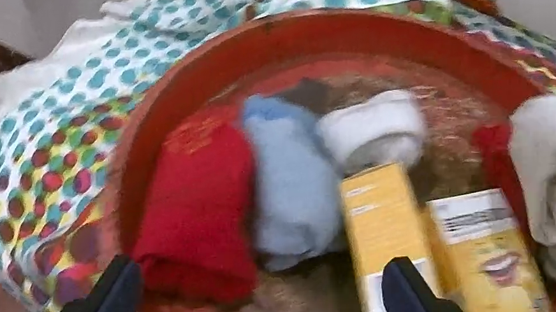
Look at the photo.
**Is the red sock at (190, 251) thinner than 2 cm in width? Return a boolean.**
false

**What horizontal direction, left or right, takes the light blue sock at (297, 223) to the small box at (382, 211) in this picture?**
right

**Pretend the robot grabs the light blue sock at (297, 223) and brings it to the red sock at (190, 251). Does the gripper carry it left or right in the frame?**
left

